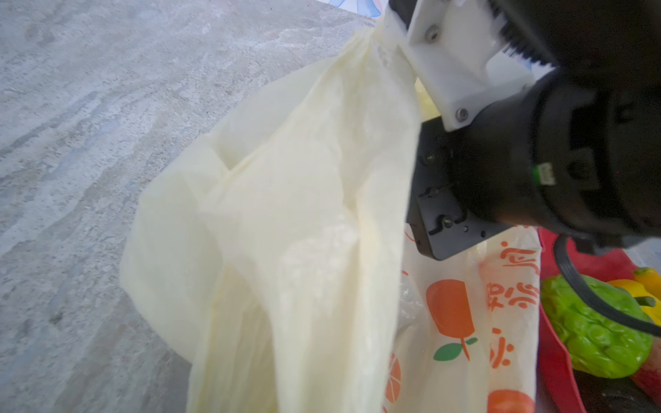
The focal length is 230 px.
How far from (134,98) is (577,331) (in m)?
0.401

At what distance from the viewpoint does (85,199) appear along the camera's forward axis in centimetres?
15.3

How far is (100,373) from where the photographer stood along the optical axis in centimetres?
12.1

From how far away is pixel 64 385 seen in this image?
0.376ft

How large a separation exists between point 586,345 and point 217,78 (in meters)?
0.391

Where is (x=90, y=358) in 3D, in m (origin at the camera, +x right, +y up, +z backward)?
(-0.125, -0.073, -0.122)

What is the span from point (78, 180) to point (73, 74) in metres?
0.099

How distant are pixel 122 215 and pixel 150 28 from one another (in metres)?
0.205

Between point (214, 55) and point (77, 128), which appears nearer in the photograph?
point (77, 128)

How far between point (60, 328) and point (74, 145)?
0.118 m

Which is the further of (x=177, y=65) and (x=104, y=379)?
(x=177, y=65)

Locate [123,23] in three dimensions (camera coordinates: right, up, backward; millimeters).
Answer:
(-202, 174, -231)

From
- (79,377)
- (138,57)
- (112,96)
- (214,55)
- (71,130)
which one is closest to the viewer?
(79,377)

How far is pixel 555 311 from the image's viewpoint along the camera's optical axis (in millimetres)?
190

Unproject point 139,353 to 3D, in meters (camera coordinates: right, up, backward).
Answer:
(-0.104, -0.075, -0.129)

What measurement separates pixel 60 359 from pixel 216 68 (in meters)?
0.250

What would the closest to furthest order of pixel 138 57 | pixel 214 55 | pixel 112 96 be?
pixel 112 96
pixel 138 57
pixel 214 55

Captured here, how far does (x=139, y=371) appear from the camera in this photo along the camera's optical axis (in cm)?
12.6

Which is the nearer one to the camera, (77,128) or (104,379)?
(104,379)

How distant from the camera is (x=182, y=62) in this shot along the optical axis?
0.235 meters

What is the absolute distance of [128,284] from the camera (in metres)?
0.138

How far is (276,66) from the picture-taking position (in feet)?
0.934

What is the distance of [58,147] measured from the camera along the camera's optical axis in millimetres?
162
